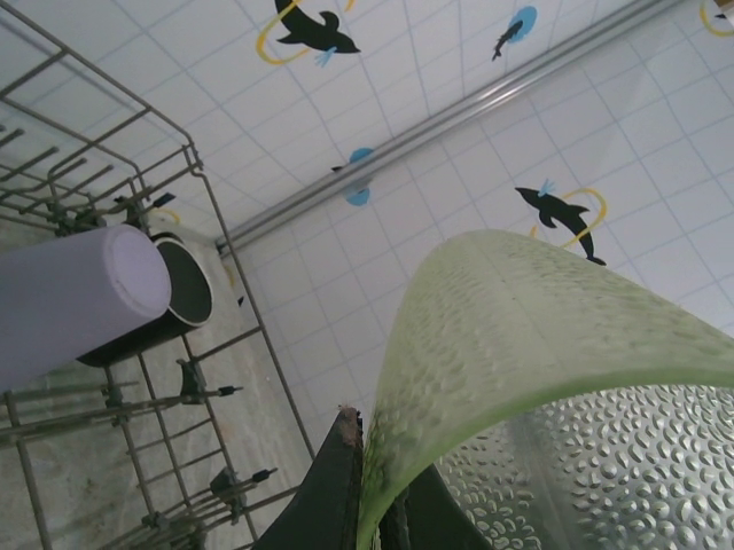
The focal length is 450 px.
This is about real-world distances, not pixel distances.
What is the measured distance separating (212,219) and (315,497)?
30.67 inches

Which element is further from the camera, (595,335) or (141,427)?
(141,427)

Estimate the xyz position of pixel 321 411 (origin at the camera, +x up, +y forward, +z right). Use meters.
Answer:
(-0.238, 0.793, -0.078)

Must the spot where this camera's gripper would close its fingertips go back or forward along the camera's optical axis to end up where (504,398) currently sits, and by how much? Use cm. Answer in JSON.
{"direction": "back", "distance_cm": 2.9}

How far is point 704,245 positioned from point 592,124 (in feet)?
0.86

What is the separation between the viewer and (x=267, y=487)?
0.59 m

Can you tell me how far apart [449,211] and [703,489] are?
0.69 m

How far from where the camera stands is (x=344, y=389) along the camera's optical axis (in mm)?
790

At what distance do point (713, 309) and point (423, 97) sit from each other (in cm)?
55.6

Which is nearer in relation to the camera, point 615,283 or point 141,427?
point 615,283

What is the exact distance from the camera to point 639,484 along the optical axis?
13.3 centimetres

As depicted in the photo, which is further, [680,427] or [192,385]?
[192,385]

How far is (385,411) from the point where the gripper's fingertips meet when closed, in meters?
0.01

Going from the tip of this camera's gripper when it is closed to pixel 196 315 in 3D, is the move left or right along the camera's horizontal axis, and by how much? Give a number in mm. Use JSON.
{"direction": "left", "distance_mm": 140}

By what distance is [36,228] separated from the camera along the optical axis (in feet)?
1.41

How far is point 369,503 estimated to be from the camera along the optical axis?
7.1 cm

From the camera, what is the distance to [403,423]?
0.258 ft

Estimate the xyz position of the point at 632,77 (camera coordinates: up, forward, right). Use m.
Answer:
(0.336, 0.748, 0.449)

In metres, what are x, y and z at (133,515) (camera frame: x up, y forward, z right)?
(-0.207, 0.387, -0.202)

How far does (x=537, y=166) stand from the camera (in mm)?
766

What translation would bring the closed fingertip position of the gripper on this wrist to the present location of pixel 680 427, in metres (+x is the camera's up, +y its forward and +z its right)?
(-0.011, 0.034, 0.091)

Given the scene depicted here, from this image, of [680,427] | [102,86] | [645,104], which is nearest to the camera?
[680,427]

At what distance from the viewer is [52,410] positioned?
0.36 m

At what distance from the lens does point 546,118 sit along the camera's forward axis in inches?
30.40

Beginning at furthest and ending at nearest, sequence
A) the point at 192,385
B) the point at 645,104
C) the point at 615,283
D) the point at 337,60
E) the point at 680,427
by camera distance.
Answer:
1. the point at 645,104
2. the point at 337,60
3. the point at 192,385
4. the point at 680,427
5. the point at 615,283

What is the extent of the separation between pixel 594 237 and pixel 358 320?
418 mm

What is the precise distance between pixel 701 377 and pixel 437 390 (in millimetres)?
39
